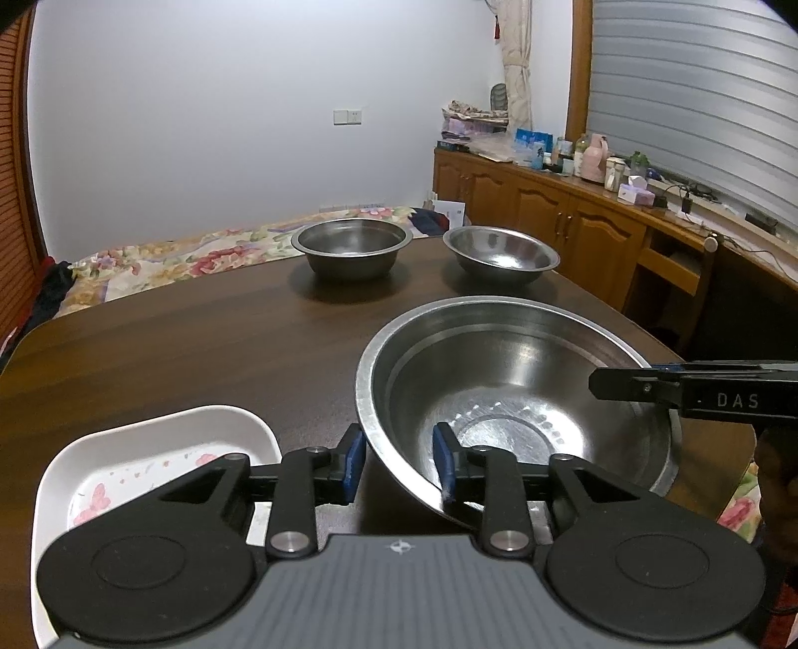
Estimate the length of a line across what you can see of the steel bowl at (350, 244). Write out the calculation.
Real size ≈ 10.0 cm
Opposite edges: (297, 249), (399, 249)
Size in the image = 399 - 297 = 102 px
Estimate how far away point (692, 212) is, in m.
1.111
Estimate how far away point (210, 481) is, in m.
0.081
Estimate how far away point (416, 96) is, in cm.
189.3
